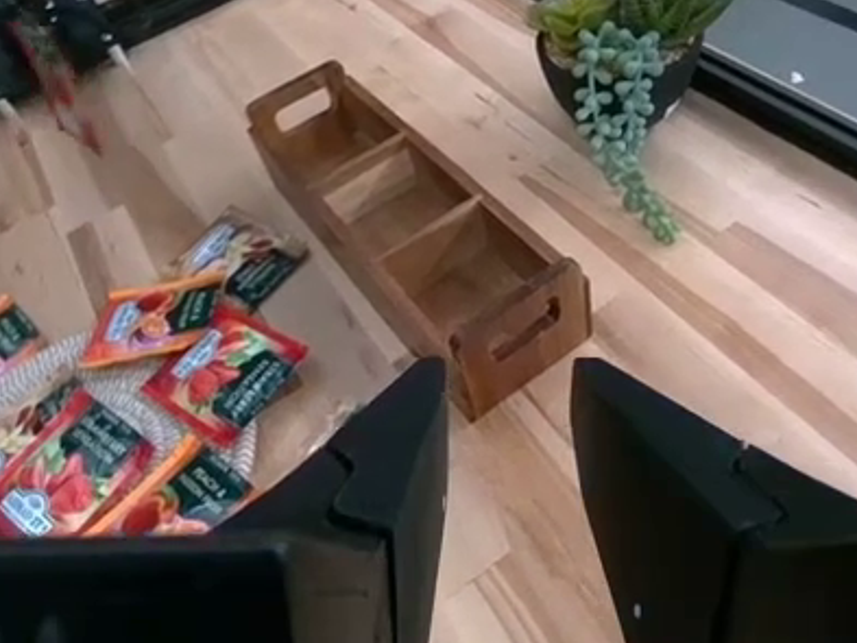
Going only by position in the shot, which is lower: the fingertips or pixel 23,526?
pixel 23,526

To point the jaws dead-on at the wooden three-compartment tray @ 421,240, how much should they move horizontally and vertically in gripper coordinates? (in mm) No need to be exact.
left by 27, then down by 62

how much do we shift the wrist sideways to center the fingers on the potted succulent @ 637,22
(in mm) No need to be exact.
right by 92

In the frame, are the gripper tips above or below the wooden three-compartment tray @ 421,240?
below

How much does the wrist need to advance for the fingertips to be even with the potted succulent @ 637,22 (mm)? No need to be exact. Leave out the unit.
321

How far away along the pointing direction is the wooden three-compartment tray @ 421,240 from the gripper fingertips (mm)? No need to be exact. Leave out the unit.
250

